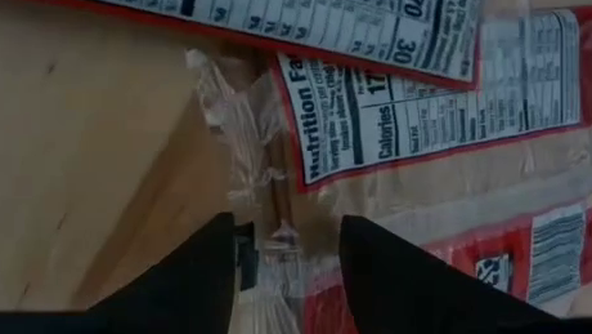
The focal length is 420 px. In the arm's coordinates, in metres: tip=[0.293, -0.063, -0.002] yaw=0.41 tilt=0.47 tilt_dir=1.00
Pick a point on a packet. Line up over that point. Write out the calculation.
Packet: pixel (258, 203)
Going straight down, the gripper lands at: (292, 233)
Error right in the picture ≈ -0.009 m
Error up in the picture ≈ 0.008 m
Picture right, in the arm's axes = (cos(yaw), sin(yaw)) = (cos(0.41), sin(0.41)) = (0.917, 0.399)
Picture up, in the arm's axes = (-sin(yaw), cos(yaw)) = (-0.399, 0.917)
Move = error right × picture right + error up × picture up = -0.009 × (0.917, 0.399) + 0.008 × (-0.399, 0.917) = (-0.011, 0.004) m
Target = tip + move = (0.293, -0.063) + (-0.011, 0.004) = (0.282, -0.059) m
Length of the move = √((-0.011)² + 0.004²) = 0.012 m
Lined up to begin with (within 0.02 m)? 0.012 < 0.02, so yes
